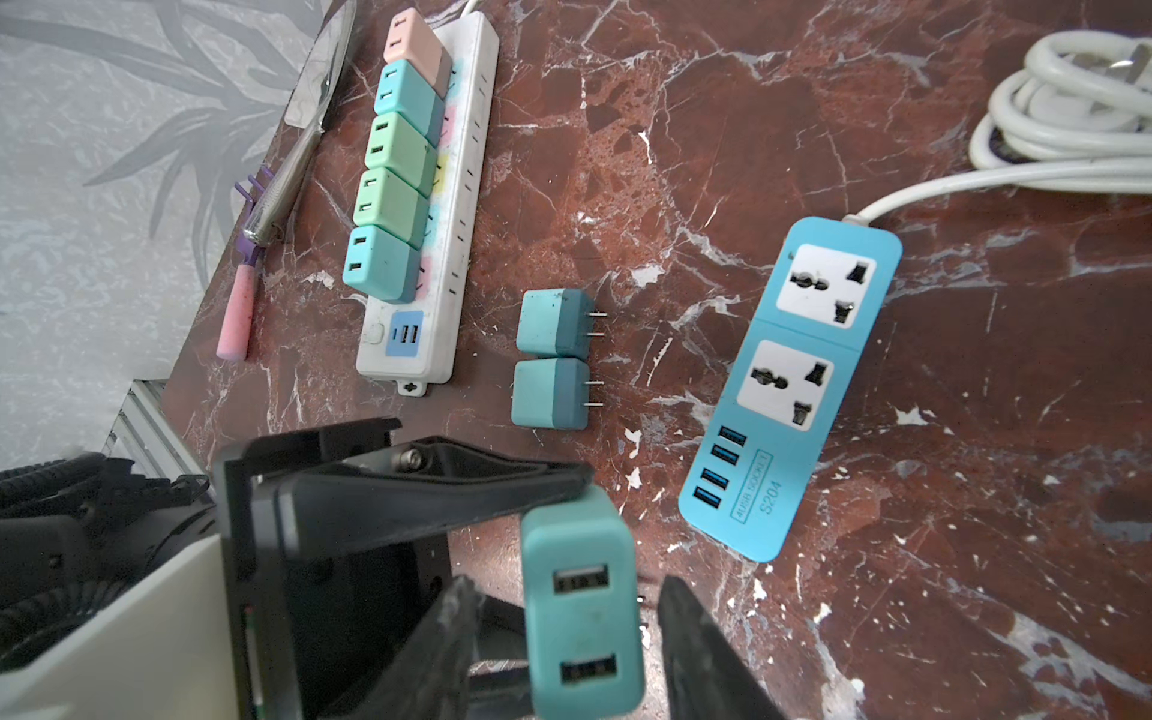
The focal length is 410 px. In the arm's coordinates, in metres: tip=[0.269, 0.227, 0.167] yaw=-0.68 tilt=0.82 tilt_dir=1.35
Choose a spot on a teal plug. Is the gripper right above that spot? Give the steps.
Teal plug: pixel (582, 599)
Going straight down, the gripper lands at: (564, 594)
Gap right in the picture: about 0.006 m
Gap up in the picture: about 0.001 m
Picture right, in the arm's axes = (cos(yaw), sin(yaw)) = (cos(-0.68), sin(-0.68)) = (0.778, -0.629)
Picture up, in the arm's axes = (-sin(yaw), cos(yaw)) = (0.629, 0.778)
Move = gap right * picture right + gap up * picture up = 0.006 * (0.778, -0.629) + 0.001 * (0.629, 0.778) = (0.005, -0.003) m
Target = tip + move = (0.269, 0.227) + (0.005, -0.003) = (0.274, 0.224) m
Distance to move = sqrt(0.005^2 + (-0.003)^2) = 0.006 m
Lined up (within 0.02 m)? 0.006 < 0.02, so yes
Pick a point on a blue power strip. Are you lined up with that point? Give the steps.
Blue power strip: pixel (791, 387)
Going straight down, the gripper lands at: (564, 594)
Gap right in the picture: about 0.060 m
Gap up in the picture: about 0.065 m
Picture right, in the arm's axes = (cos(yaw), sin(yaw)) = (cos(-0.68), sin(-0.68)) = (0.778, -0.629)
Picture up, in the arm's axes = (-sin(yaw), cos(yaw)) = (0.629, 0.778)
Move = gap right * picture right + gap up * picture up = 0.060 * (0.778, -0.629) + 0.065 * (0.629, 0.778) = (0.088, 0.013) m
Target = tip + move = (0.269, 0.227) + (0.088, 0.013) = (0.357, 0.240) m
Distance to move = sqrt(0.088^2 + 0.013^2) = 0.089 m
Lined up (within 0.02 m)? 0.089 >= 0.02, so no
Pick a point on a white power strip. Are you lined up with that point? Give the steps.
White power strip: pixel (465, 188)
Going straight down, the gripper lands at: (564, 594)
Gap right in the picture: about -0.156 m
Gap up in the picture: about 0.237 m
Picture right, in the arm's axes = (cos(yaw), sin(yaw)) = (cos(-0.68), sin(-0.68)) = (0.778, -0.629)
Picture up, in the arm's axes = (-sin(yaw), cos(yaw)) = (0.629, 0.778)
Move = gap right * picture right + gap up * picture up = -0.156 * (0.778, -0.629) + 0.237 * (0.629, 0.778) = (0.028, 0.283) m
Target = tip + move = (0.269, 0.227) + (0.028, 0.283) = (0.297, 0.510) m
Distance to move = sqrt(0.028^2 + 0.283^2) = 0.284 m
Lined up (within 0.02 m)? 0.284 >= 0.02, so no
